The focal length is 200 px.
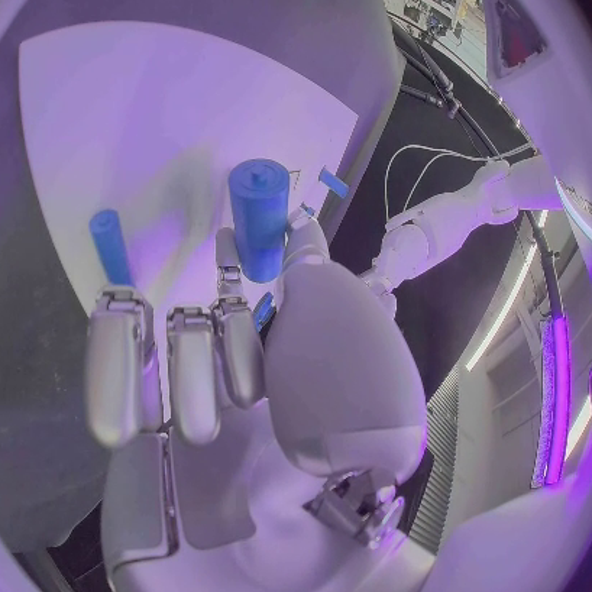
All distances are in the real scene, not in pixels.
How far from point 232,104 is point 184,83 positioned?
1.42 inches

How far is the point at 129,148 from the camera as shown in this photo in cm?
5.7

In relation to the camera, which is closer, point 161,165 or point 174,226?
point 161,165

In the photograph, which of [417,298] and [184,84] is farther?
[417,298]

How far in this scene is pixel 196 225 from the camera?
0.406 feet

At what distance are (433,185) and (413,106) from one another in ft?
0.777

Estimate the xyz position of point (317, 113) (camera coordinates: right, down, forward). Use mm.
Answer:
(28, -158, 177)

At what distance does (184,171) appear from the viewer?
91 millimetres

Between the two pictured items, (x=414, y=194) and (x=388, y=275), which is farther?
(x=414, y=194)

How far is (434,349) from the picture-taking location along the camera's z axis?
96.7cm

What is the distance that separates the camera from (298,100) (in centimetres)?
14.0

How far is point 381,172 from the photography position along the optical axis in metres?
0.635

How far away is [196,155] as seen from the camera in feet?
0.302

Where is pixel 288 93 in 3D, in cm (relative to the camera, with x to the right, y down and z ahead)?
(-0.2, -13.1, 12.5)

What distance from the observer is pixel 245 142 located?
0.392 feet

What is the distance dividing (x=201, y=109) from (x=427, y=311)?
1.129 metres

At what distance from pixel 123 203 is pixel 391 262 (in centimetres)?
43.2

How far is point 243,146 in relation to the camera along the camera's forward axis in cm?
12.1

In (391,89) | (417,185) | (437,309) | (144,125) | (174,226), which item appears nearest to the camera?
(144,125)

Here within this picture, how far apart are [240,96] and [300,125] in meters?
0.087

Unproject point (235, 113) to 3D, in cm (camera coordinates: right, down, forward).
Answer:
(-3.6, -9.2, 9.8)

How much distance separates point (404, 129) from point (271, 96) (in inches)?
27.10

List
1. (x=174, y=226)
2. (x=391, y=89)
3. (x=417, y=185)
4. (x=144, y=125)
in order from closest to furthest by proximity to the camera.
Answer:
(x=144, y=125)
(x=174, y=226)
(x=391, y=89)
(x=417, y=185)
